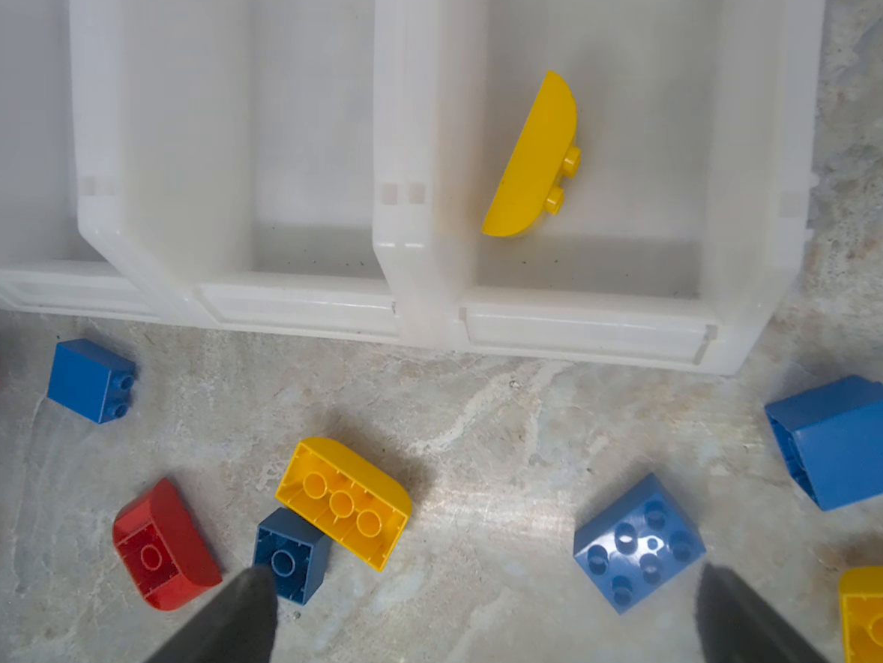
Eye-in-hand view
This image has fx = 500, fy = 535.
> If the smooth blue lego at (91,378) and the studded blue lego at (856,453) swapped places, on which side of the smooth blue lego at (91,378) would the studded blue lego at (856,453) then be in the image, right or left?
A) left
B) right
A
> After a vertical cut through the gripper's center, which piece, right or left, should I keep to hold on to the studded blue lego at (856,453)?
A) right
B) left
A
